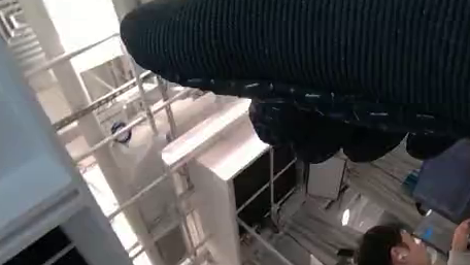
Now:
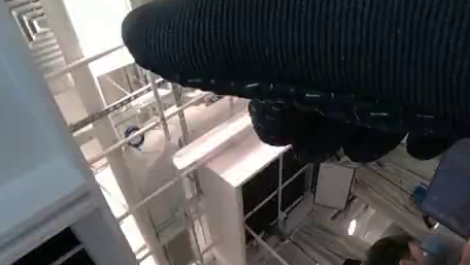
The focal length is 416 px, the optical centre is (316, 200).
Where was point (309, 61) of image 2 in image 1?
on the gripper
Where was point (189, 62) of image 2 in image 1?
on the gripper
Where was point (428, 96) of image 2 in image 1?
on the gripper
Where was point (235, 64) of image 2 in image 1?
on the gripper
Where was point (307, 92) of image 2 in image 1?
on the gripper
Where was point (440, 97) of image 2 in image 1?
on the gripper
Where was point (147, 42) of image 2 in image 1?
on the gripper
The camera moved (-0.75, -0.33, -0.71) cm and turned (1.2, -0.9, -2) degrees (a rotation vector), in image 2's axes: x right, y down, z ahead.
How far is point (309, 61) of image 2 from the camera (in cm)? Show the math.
In image 1: it moves with the camera, so can't triangulate
Depth ≈ 6.5 cm
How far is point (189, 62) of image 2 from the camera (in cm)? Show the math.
In image 1: it moves with the camera, so can't triangulate
Depth ≈ 7.6 cm
